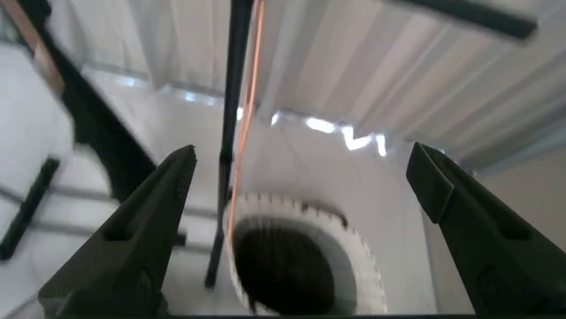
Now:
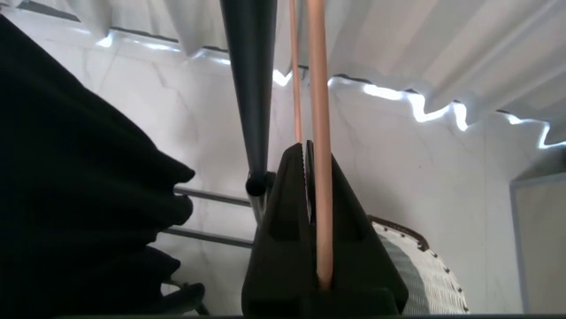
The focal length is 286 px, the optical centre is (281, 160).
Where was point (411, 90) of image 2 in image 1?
[343, 122]
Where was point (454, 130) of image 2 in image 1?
[377, 156]
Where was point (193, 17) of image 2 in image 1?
[163, 57]
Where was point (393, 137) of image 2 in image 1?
[330, 160]
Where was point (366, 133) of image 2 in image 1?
[308, 156]
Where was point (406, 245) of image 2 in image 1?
[333, 225]
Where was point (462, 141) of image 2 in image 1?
[384, 165]
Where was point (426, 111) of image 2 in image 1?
[355, 138]
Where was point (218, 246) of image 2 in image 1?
[180, 254]
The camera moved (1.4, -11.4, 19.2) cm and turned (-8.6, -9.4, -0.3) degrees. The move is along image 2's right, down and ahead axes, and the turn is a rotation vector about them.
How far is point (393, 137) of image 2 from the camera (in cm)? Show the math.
In image 1: (330, 160)
Lens distortion: small
Without the rotation = (330, 160) rotated by (8.6, 9.4, 0.3) degrees = (381, 116)
Parallax in y = 116 - 137 = -21 px
Pixels from centre = 116 - 160 = -44 px
Depth = (focal length × move down - pixels from centre × move ahead) / parallax = (286 × (-11.4) - (-44) × 19.2) / (-21) = (-3260.4 - (-844.8)) / (-21) = -2415.6 / (-21) = 115.0 cm
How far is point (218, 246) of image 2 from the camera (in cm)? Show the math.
In image 1: (180, 254)
Lens distortion: small
Without the rotation = (180, 254) rotated by (8.6, 9.4, 0.3) degrees = (233, 205)
Parallax in y = 205 - 246 = -41 px
Pixels from centre = 205 - 160 = 45 px
Depth = (focal length × move down - pixels from centre × move ahead) / parallax = (286 × (-11.4) - 45 × 19.2) / (-41) = (-3260.4 - 864) / (-41) = -4124.4 / (-41) = 100.6 cm
